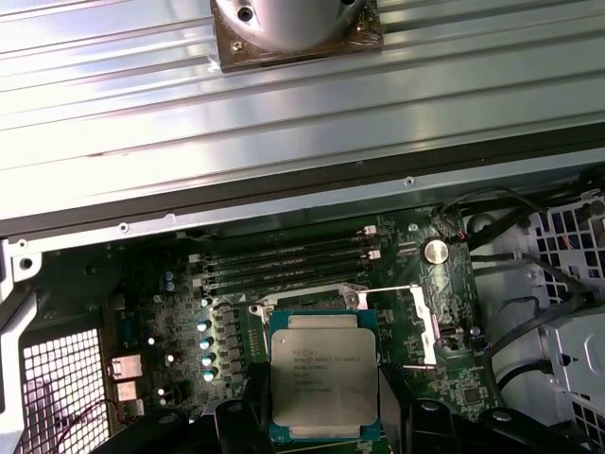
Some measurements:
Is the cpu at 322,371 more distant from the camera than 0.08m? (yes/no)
yes

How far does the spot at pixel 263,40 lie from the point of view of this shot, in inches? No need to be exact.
approx. 13in

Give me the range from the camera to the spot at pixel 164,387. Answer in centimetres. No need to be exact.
approx. 31cm

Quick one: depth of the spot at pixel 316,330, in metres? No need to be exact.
approx. 0.15m

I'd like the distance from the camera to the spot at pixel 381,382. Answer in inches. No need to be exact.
approx. 6in

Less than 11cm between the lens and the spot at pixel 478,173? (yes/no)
no

